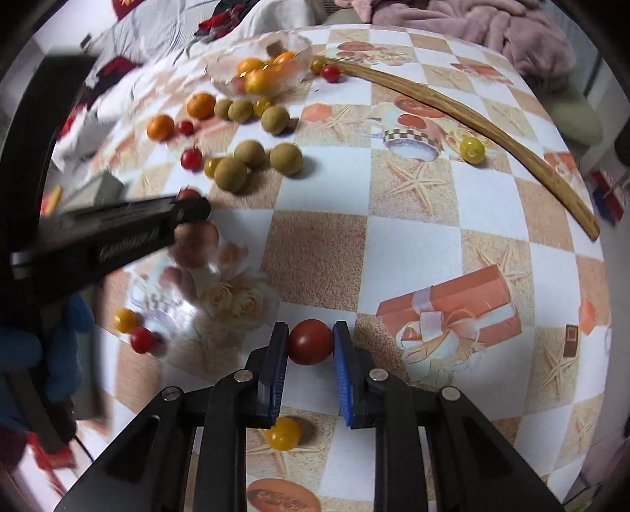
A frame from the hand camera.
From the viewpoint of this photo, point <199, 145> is 22 cm away.
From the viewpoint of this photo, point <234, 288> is 16 cm away.
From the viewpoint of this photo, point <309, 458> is 12 cm away.
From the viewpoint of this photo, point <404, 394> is 6 cm away.
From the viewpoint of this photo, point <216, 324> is 15 cm away.
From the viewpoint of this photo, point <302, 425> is 12 cm away.
